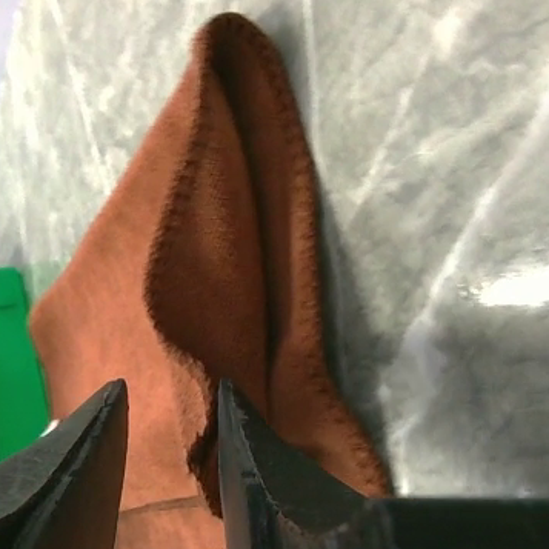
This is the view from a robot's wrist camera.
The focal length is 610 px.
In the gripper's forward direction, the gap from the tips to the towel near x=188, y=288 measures 1.3 inches.
